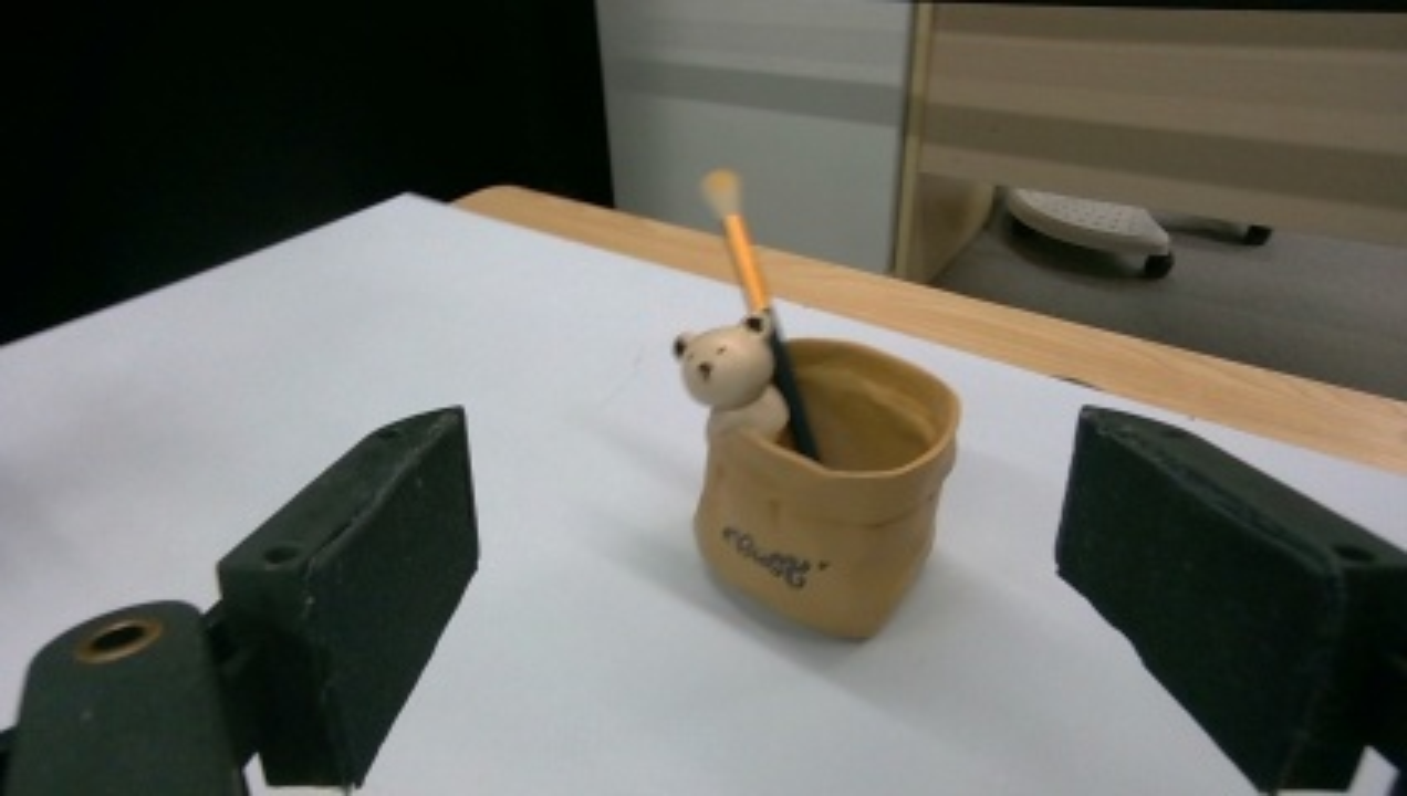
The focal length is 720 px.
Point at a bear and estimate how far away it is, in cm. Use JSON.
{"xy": [725, 356], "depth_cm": 20.7}
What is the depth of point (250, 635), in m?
0.063
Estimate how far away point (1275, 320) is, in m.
1.465
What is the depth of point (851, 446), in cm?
26.2
